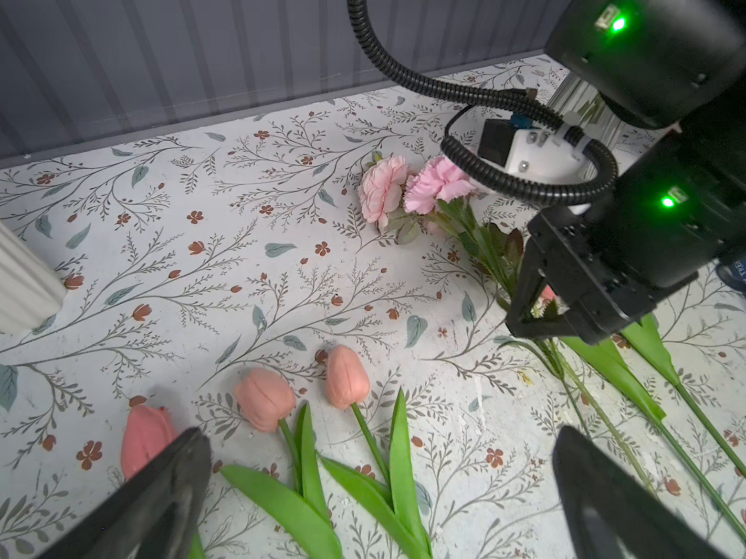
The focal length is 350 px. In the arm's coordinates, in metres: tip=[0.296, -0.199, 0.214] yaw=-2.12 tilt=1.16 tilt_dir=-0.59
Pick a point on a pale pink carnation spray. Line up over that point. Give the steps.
Pale pink carnation spray: pixel (439, 182)
Going straight down, the gripper lands at: (352, 510)
Error right in the image ≈ 0.075 m
Error up in the image ≈ 0.250 m
Image right, in the arm's axes = (cos(yaw), sin(yaw)) = (cos(-2.12), sin(-2.12)) = (-0.522, -0.853)
Image up, in the arm's axes = (-sin(yaw), cos(yaw)) = (0.853, -0.522)
Move = error right × image right + error up × image up = 0.075 × (-0.522, -0.853) + 0.250 × (0.853, -0.522) = (0.174, -0.194) m
Target = tip + move = (0.296, -0.199) + (0.174, -0.194) = (0.470, -0.393) m
Distance to move = √(0.174² + (-0.194)²) = 0.261 m
Lined up before the move (within 0.02 m)? 0.261 ≥ 0.02, so no
